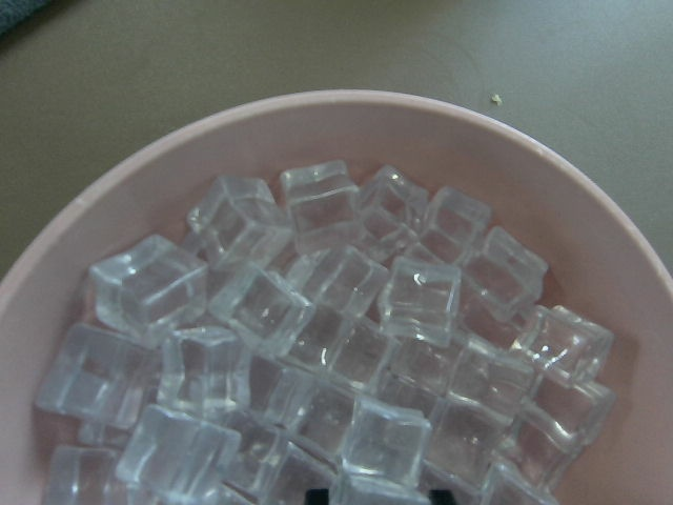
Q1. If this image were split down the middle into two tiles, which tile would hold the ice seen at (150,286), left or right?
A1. Left

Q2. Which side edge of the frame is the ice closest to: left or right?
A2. Left

